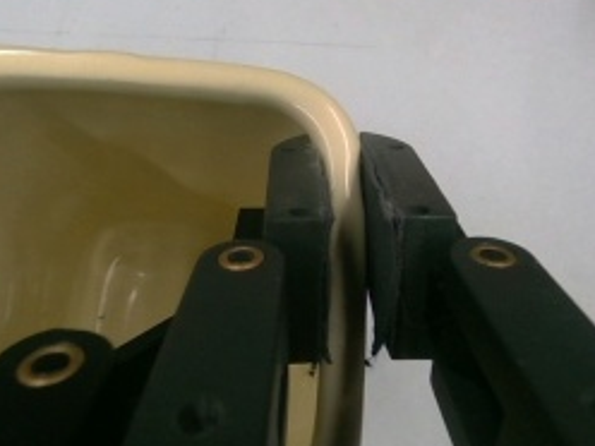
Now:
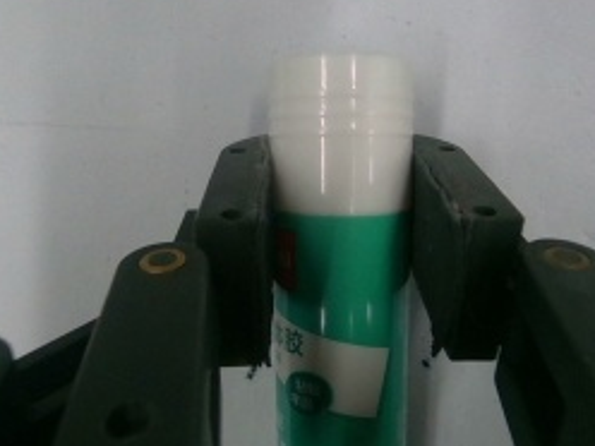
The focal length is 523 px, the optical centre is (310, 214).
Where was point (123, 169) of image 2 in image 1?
out of view
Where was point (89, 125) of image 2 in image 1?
out of view
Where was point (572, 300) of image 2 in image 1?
on the gripper
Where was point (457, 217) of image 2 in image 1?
on the gripper
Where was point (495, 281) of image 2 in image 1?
on the gripper
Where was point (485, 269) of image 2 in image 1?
on the gripper
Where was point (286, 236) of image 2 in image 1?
moved
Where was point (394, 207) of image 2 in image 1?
moved
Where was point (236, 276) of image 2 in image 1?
on the gripper
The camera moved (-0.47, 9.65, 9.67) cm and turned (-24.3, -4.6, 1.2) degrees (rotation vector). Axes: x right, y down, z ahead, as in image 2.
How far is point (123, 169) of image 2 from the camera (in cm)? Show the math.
Same point in image 1: out of view, so can't triangulate
Estimated depth ~ 11.2 cm
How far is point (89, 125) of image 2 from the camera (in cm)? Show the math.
Same point in image 1: out of view, so can't triangulate
Estimated depth ~ 11.2 cm
